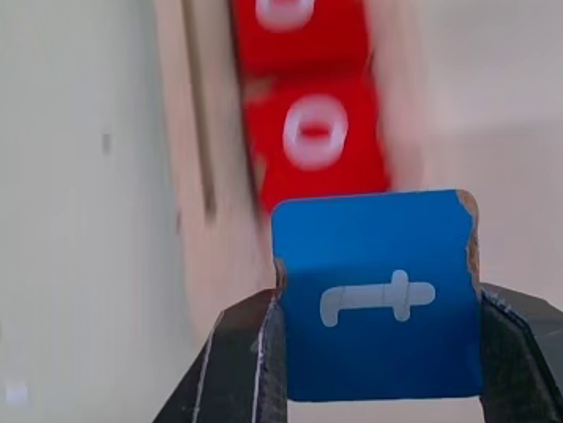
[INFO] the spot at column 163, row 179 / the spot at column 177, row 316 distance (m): 0.033
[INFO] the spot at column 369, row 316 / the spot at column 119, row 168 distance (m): 0.084
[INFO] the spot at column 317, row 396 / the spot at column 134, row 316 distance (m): 0.065
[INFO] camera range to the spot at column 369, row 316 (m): 0.094
